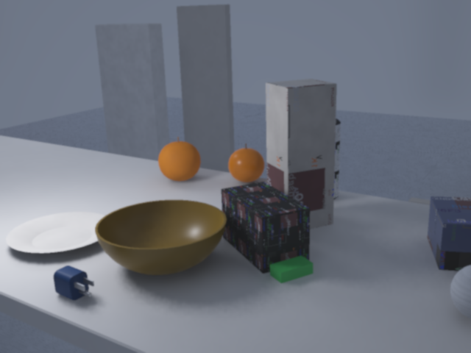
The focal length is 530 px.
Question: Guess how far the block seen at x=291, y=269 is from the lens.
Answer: 630 millimeters

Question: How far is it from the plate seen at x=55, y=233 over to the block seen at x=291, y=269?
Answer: 366 millimeters

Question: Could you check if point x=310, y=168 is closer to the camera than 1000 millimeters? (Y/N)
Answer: Y

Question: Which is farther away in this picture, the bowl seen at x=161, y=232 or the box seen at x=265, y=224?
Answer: The bowl

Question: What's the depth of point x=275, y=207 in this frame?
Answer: 661 millimeters

